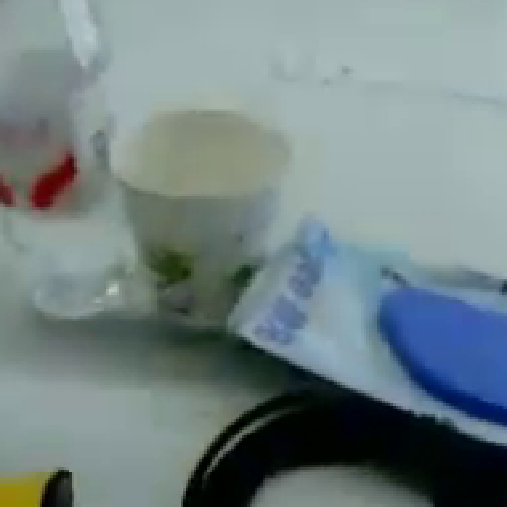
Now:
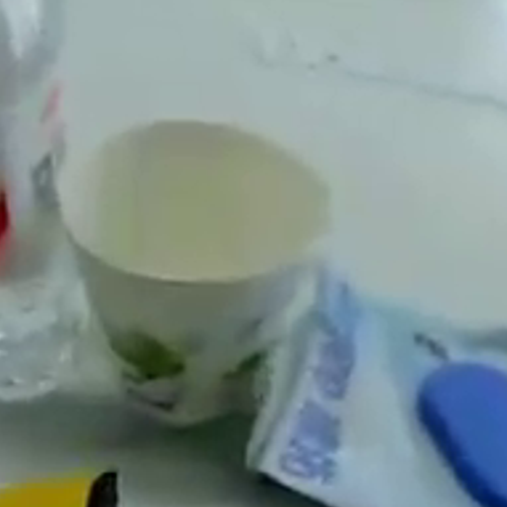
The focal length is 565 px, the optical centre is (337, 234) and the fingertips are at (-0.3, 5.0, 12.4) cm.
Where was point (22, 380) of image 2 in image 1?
[79, 301]
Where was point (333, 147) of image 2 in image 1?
[339, 141]
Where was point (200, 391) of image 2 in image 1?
[208, 295]
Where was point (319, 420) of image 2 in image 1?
[289, 311]
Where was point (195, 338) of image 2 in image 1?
[197, 247]
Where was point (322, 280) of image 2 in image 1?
[306, 225]
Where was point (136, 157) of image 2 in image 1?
[164, 132]
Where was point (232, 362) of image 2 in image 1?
[227, 269]
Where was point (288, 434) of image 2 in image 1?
[263, 315]
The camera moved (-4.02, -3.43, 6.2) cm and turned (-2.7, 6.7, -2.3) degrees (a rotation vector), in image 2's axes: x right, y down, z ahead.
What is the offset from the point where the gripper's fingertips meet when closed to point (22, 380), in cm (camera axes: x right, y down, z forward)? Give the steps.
Same point in image 1: (79, 301)
Lens distortion: too large to triangulate
Estimated depth ≈ 16.1 cm
Right of the camera ≈ -10.4 cm
Down from the camera ≈ 4.8 cm
From the fingertips = (right, down, depth) − fingertips = (-10.4, 4.8, 16.1) − (-0.3, 5.0, 12.4) = (-10.1, -0.2, 3.7) cm
Would closing now pinch that exact spot? no
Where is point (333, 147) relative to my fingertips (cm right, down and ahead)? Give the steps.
Same point in image 1: (339, 141)
Lens distortion: small
Corrected for the turn = (339, 141) rotated by (2.7, -6.7, 2.3) degrees = (277, 112)
Shift in x = 277 − 333 = -56 px
Pixels from centre = 277 − 337 = -60 px
Depth = (focal length × move right − pixels from centre × move ahead) ÷ shift = (565 × (-4.02) − (-60) × 6.2) ÷ (-56) = (-2271.3 − (-372)) ÷ (-56) = -1899.3 ÷ (-56) = 33.9 cm
Right of the camera = (x − centre x) × depth ÷ focal length = (333 − 337) × 33.9 ÷ 565 = -0.2 cm
Down from the camera = (y − centre y) × depth ÷ focal length = (147 − 234) × 33.9 ÷ 565 = -5.2 cm
From the fingertips = (right, down, depth) − fingertips = (-0.2, -5.2, 33.9) − (-0.3, 5.0, 12.4) = (0.1, -10.2, 21.5) cm
Would closing now pinch that exact spot? no
